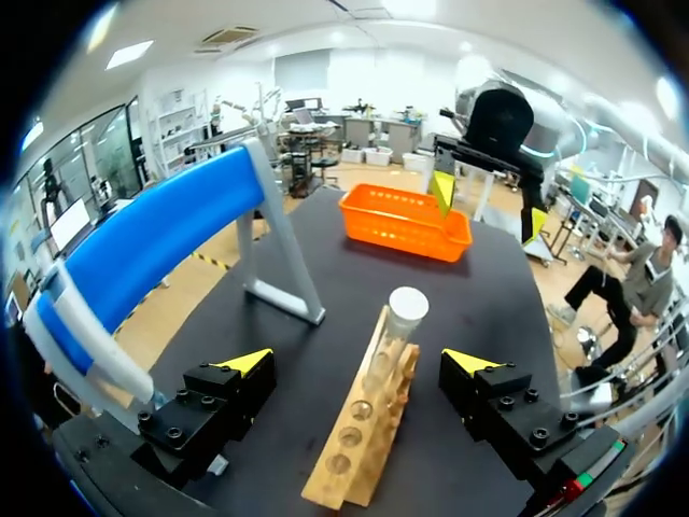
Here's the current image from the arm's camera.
Q1. what is distance of the point at (492, 180) to the camera
A1. 148.1 cm

Q2. From the camera, how far is the point at (537, 270)?
A2. 169.0 cm

Q3. camera to the point at (265, 199) longer than camera to the point at (492, 404)?
A3. yes

Q4. Which is nearer to us in this shot, the point at (357, 382) or the point at (342, 319)?
A4. the point at (357, 382)

Q5. Check: the point at (310, 321) nearer than 50 cm to camera?
A5. yes

Q6. Distance between the point at (265, 199) and the point at (310, 321) please
A6. 20.8 cm

